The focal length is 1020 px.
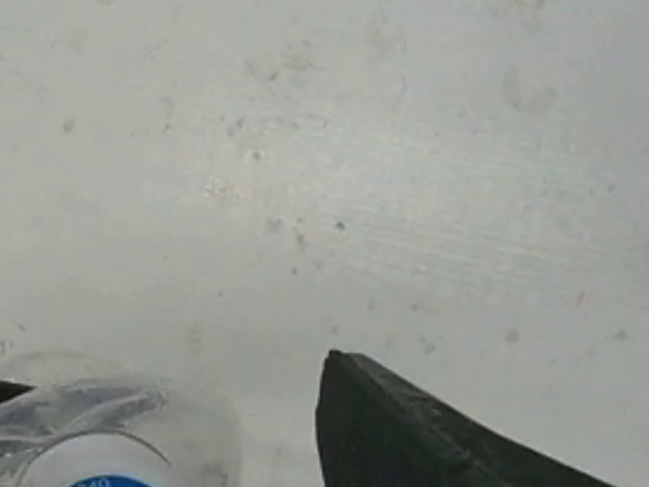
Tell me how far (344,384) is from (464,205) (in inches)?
14.47

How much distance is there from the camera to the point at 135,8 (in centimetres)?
56.2

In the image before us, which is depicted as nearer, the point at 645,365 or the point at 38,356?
the point at 645,365

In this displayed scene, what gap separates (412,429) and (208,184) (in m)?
0.43

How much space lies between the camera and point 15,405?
237mm

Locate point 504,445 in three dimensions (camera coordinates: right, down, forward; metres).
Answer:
(0.017, 0.020, 0.109)

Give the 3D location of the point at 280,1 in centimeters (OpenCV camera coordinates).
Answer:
(-2.4, -12.6, 54.0)

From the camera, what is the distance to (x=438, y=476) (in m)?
0.10

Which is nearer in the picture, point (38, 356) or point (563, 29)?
point (563, 29)

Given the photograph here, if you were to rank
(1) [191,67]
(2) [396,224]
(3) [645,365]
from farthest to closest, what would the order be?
(1) [191,67] > (2) [396,224] > (3) [645,365]

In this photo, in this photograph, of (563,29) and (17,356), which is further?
(17,356)

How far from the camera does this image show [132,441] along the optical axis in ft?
0.57

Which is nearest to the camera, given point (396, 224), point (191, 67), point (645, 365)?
point (645, 365)

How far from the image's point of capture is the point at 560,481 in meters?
0.10

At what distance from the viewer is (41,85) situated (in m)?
0.57

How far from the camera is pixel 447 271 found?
50.1 centimetres

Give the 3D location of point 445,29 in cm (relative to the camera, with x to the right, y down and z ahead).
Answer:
(5.5, -10.3, 51.6)

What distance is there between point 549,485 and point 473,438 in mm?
13

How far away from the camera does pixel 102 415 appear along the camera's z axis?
23.5 cm

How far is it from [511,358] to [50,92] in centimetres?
28.5

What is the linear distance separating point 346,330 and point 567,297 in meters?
0.10

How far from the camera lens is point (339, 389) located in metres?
0.14

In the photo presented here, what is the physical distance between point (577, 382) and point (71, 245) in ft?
0.86
